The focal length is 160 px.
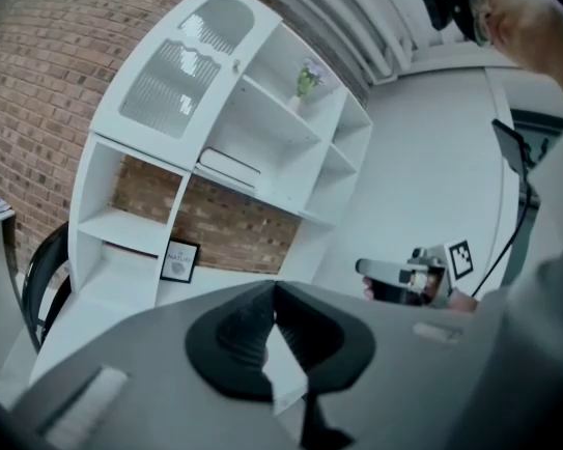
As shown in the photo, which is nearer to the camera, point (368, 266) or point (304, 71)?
point (368, 266)

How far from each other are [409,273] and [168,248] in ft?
2.670

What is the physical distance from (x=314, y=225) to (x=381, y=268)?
30.02 inches

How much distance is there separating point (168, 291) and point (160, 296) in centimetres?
4.9

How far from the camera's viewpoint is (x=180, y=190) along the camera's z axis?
38.2cm

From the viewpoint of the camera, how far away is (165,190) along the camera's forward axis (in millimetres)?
595

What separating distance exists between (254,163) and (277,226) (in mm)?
450

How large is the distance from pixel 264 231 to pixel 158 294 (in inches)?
26.12

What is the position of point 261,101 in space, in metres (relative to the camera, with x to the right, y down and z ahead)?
(-0.066, -0.439, 0.452)

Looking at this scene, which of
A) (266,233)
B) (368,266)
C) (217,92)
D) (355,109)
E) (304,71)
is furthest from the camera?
(266,233)

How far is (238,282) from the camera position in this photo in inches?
35.55

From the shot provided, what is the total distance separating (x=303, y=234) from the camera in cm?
99.8

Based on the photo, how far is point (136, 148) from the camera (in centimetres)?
27.2

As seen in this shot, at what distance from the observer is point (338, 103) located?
572 mm

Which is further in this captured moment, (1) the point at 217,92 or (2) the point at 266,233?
(2) the point at 266,233

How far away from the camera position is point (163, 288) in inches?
22.40

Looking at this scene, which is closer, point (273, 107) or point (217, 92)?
point (217, 92)

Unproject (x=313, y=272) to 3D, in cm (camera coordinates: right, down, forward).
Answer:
(18.3, 27.0, 87.9)

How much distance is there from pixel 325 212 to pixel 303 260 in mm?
321

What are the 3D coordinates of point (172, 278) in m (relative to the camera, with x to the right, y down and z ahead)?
(-0.518, 0.271, 0.649)

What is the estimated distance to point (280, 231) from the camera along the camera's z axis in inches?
41.66

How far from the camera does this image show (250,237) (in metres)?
0.941

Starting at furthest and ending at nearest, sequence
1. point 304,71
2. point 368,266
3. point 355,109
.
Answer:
point 355,109, point 304,71, point 368,266
